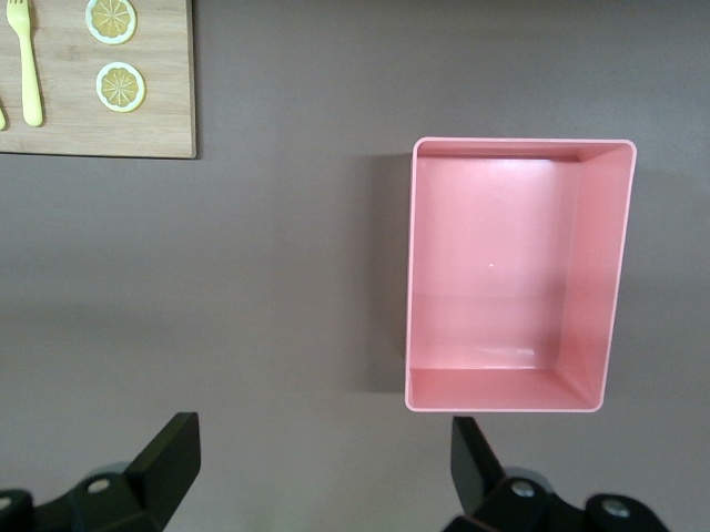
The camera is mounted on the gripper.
What's the z-distance of the spot at pixel (383, 407) from the camera? (in inches)
about 24.6 inches
The spot at pixel (290, 111) or the spot at pixel (298, 479), farther from camera?
the spot at pixel (298, 479)
What's the z-distance of the spot at pixel (594, 394) from the camera? (in inches)
about 20.5 inches
